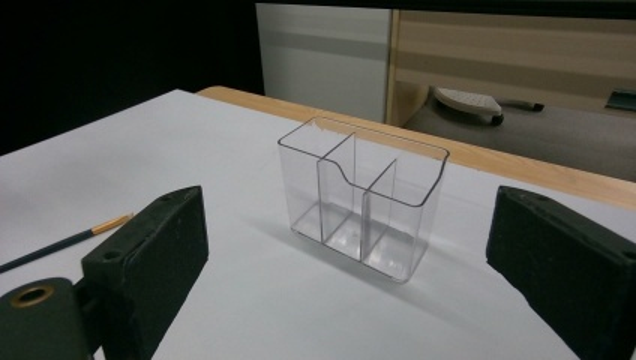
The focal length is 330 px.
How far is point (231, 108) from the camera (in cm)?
59.2
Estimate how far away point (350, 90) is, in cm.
162.8
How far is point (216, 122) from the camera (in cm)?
54.8
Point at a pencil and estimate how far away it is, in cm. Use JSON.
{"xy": [68, 242], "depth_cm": 32.4}
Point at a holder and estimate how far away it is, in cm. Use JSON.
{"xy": [360, 197], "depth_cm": 24.4}
